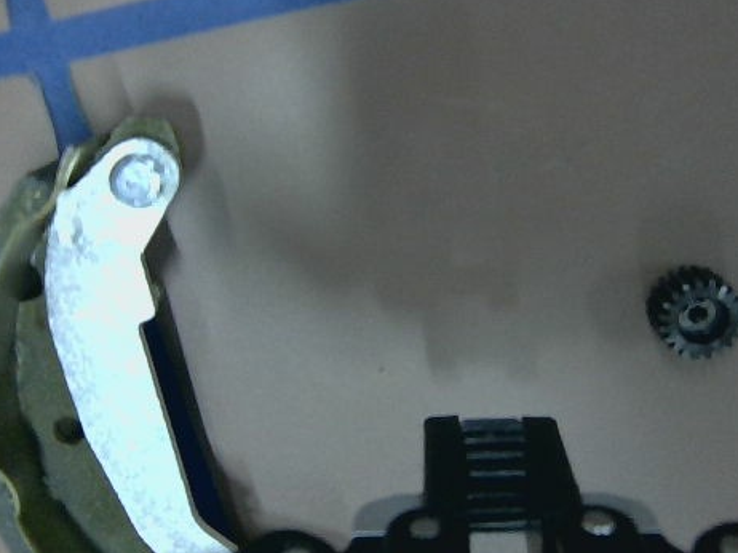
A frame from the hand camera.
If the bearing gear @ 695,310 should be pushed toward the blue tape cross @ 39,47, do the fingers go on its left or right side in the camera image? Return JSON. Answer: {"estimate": "right"}
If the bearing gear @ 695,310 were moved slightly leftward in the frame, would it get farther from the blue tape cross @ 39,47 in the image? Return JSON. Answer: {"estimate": "no"}
